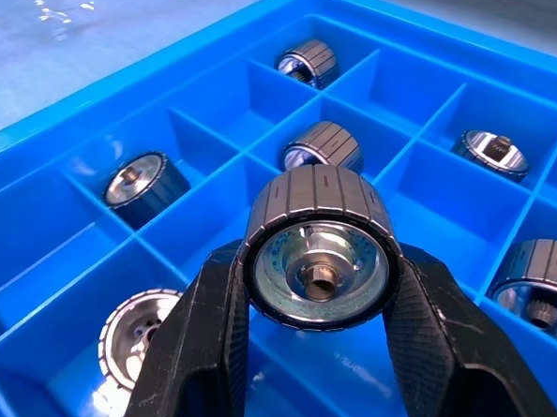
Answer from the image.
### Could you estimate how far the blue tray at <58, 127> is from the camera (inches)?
5.5 in

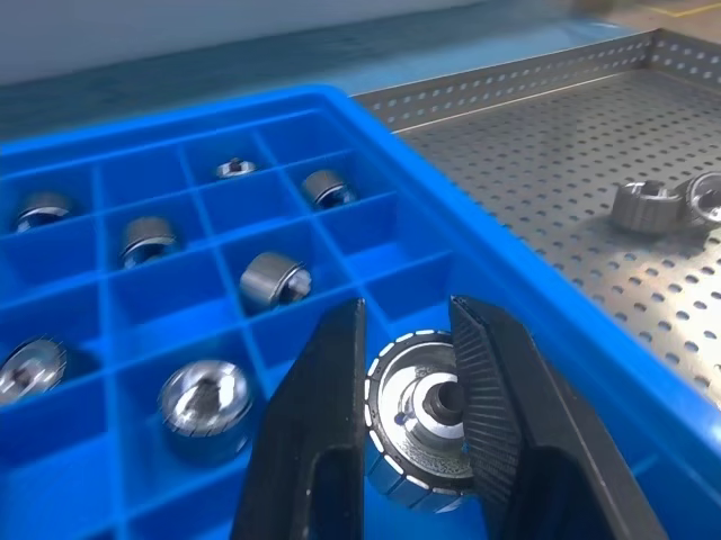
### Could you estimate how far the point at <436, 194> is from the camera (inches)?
8.3 in

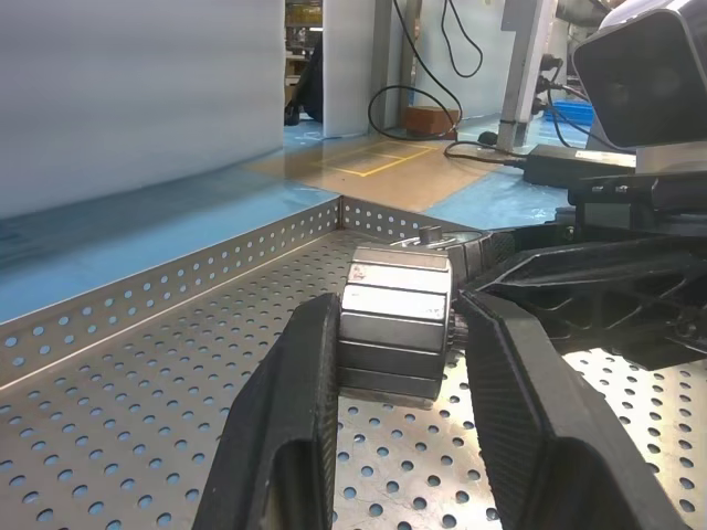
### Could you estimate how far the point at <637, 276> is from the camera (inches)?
4.3 in

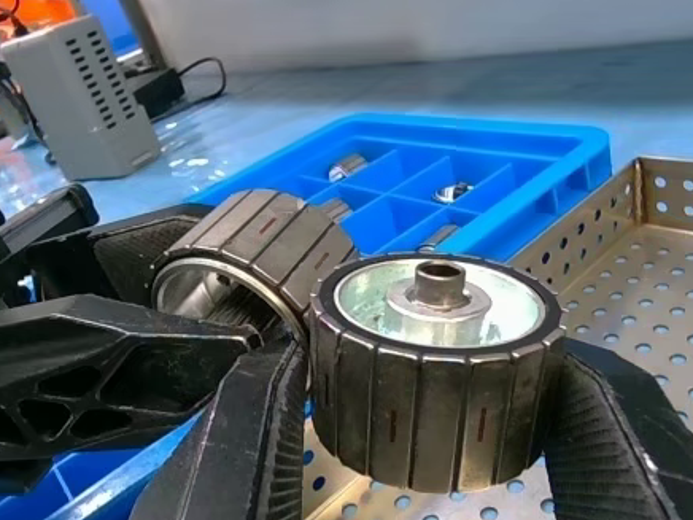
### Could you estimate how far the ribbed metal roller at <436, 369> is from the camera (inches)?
3.0 in

